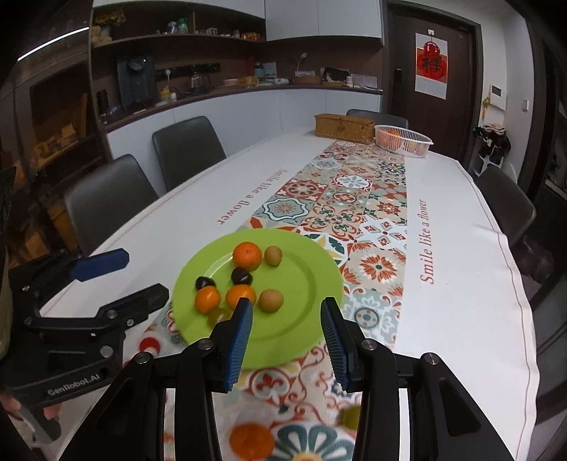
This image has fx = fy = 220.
Please tell me whether the white slatted basket at [404, 140] or the spot at pixel [326, 321] is farther from the camera.
The white slatted basket at [404, 140] is farther.
The spot at pixel [284, 81] closer than the spot at pixel [400, 281]?
Nope.
Does the spot at pixel [205, 129] lie beyond 2000 millimeters of the camera?
Nope.
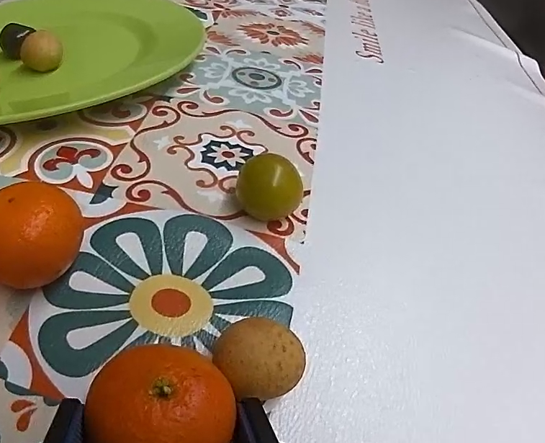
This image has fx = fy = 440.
Please tell me whether the tan fruit at [260, 358] or the larger orange at [159, 426] is farther from the camera.
The tan fruit is farther.
The long white table at [478, 226] closer than the green plate at [125, 46]?
Yep.
Does the green fruit at [269, 185] lie beyond 71 millimeters of the camera?
Yep.
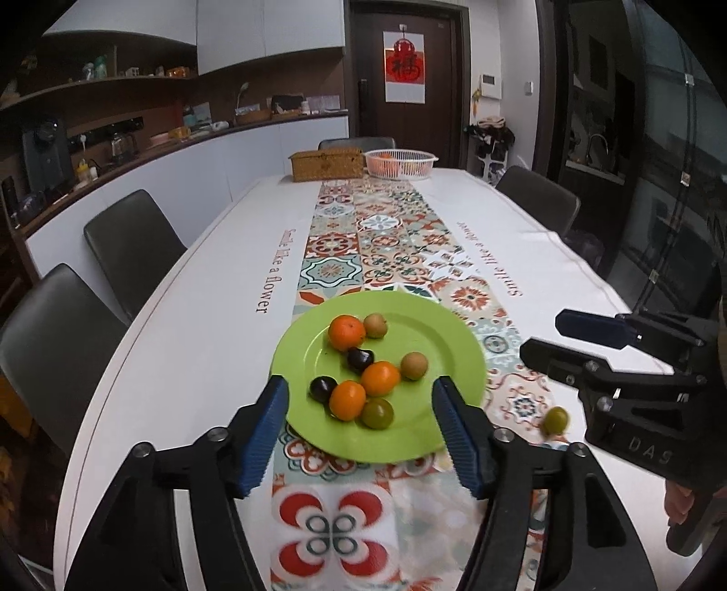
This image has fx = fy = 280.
Please tell me whether the spot at pixel [193, 133] or the long white table at [191, 346] is farther from the camera.
The spot at pixel [193, 133] is farther.
The tile-patterned runner at [386, 236] closer than the spot at pixel [206, 458]?
Nope.
Does the spot at pixel [491, 322] lie beyond 500 millimeters of the camera?
Nope.
